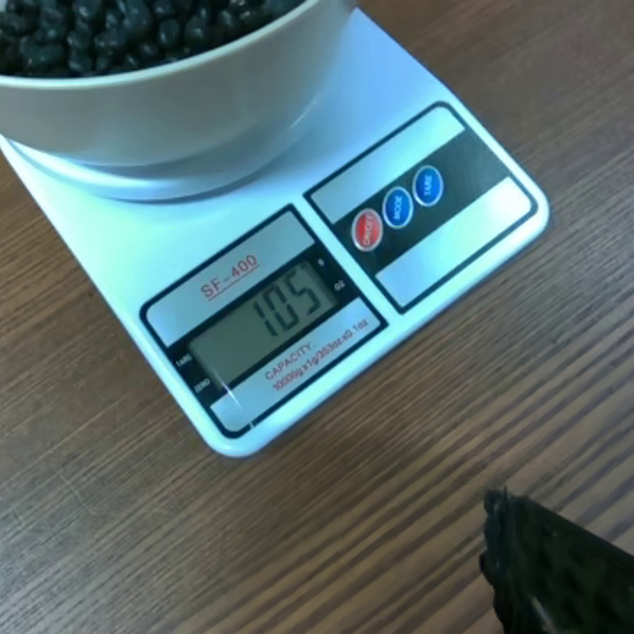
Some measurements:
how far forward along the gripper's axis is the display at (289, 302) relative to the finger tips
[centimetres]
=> 11.0 centimetres
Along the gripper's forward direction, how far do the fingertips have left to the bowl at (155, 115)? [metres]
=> 0.082 metres
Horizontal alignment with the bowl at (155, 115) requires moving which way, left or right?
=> left
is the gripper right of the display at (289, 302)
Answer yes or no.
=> no
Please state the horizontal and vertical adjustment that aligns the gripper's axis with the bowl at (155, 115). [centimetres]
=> 1.9 centimetres left; 5.5 centimetres up
